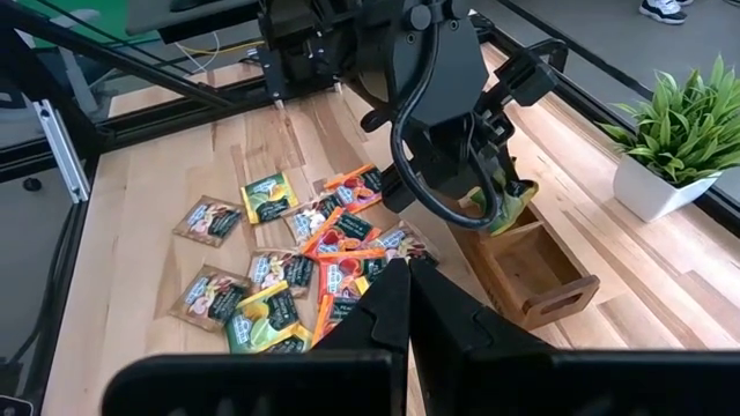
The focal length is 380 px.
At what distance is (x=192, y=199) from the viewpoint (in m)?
0.521

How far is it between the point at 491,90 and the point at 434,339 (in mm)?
282

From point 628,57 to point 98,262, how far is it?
2.647m

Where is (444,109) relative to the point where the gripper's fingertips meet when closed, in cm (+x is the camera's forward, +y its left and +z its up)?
(11.3, -3.0, 7.7)

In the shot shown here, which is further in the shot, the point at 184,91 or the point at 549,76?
the point at 184,91

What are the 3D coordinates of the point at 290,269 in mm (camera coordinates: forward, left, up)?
(427, 98, -71)

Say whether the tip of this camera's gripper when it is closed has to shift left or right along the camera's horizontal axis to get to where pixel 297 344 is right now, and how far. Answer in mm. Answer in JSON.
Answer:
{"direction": "left", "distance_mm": 89}

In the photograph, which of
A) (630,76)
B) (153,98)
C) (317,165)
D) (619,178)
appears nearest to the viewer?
(619,178)

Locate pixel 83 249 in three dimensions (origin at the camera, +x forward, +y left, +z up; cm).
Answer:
(48.1, 38.2, -5.3)

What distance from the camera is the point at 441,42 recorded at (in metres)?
0.210

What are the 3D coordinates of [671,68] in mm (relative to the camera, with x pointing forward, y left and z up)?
(2034, -1620, 768)

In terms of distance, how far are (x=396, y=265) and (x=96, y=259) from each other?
517 millimetres

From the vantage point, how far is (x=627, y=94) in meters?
1.929

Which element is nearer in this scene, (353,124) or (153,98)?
(353,124)

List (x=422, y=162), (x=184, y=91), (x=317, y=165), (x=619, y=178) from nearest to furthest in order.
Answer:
(x=422, y=162) → (x=619, y=178) → (x=317, y=165) → (x=184, y=91)

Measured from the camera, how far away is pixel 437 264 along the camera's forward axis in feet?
1.359

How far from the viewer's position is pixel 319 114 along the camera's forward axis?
62.2 centimetres

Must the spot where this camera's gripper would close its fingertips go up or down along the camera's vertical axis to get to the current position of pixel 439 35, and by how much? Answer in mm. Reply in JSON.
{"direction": "up", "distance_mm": 115}

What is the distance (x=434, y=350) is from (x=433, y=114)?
17.0 cm

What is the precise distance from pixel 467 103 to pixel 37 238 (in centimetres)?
59.2

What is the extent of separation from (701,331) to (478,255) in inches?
8.27

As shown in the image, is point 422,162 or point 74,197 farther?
point 74,197

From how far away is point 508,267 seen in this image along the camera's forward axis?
1.300 ft

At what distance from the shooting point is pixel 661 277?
37.7cm

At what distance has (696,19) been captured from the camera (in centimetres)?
233.8

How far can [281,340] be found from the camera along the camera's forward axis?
372mm

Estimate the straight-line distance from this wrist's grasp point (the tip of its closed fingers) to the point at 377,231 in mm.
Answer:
343
